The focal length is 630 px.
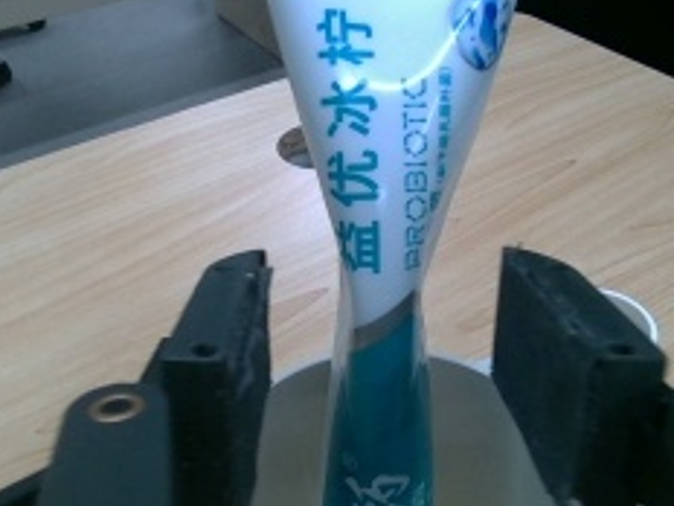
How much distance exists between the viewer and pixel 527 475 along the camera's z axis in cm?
12.7

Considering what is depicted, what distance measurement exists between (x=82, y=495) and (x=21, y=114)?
1.741 meters

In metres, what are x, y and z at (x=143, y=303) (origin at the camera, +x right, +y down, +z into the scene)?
(-0.088, 0.023, 0.285)

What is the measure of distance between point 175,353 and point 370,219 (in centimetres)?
2.8

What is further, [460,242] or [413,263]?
[460,242]

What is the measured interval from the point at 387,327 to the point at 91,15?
2.217 metres

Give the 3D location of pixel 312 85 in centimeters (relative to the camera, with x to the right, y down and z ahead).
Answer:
(-0.3, -2.0, 7.6)

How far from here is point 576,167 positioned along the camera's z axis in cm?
36.3

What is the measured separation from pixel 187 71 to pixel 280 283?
5.147 feet

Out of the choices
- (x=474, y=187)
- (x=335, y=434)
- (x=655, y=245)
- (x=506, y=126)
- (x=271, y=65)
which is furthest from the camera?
(x=271, y=65)

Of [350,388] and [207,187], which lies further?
[207,187]

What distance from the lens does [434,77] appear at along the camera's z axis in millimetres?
75

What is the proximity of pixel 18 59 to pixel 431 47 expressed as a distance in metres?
2.017

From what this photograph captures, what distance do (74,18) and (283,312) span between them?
203.3cm

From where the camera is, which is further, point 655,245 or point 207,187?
point 207,187

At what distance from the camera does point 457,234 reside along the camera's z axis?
1.052 feet

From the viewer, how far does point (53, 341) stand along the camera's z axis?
10.59 inches

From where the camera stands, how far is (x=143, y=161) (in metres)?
0.368

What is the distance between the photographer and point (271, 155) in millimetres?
373

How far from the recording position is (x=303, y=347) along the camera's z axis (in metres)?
0.267

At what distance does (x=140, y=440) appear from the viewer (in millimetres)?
62

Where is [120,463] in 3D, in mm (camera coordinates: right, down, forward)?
(-20, 20, 58)

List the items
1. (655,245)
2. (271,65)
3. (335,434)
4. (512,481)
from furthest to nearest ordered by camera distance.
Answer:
(271,65), (655,245), (512,481), (335,434)
